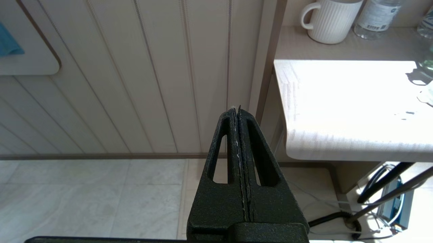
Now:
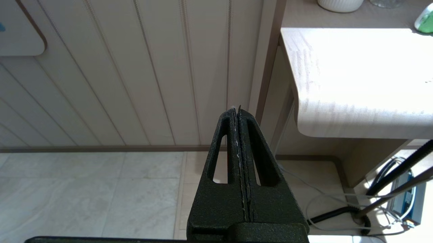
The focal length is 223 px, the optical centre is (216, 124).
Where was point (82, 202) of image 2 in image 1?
[89, 207]
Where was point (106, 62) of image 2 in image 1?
[114, 80]
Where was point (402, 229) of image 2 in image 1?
[390, 233]
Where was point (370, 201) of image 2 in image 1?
[362, 207]
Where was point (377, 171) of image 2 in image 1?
[368, 178]
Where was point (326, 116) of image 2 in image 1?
[310, 144]
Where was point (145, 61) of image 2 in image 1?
[151, 79]
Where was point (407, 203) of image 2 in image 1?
[395, 208]
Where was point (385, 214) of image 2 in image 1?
[375, 218]
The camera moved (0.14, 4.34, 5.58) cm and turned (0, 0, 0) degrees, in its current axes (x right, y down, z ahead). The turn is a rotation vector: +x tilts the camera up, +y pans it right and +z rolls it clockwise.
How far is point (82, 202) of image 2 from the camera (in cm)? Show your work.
Same point in image 1: (89, 207)
Lens distortion: small
With the camera's turn undone = (89, 207) rotated by (0, 0, 0) degrees = (89, 207)
Shift in x = 89 - 82 = 7 px, too small to triangulate
Estimated depth ≈ 93.0 cm
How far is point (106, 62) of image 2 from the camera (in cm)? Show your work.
Same point in image 1: (114, 80)
Lens distortion: small
With the camera's turn undone = (114, 80) rotated by (0, 0, 0) degrees = (114, 80)
Shift in y = 80 - 62 = 18 px
Pixels from centre = 80 - 124 = -44 px
Depth = (focal length · move down - pixels from centre · move ahead) / shift = (223 · 4.34 - (-44) · 5.58) / 18 = (967.82 - (-245.52)) / 18 = 1213.34 / 18 = 67.4 cm
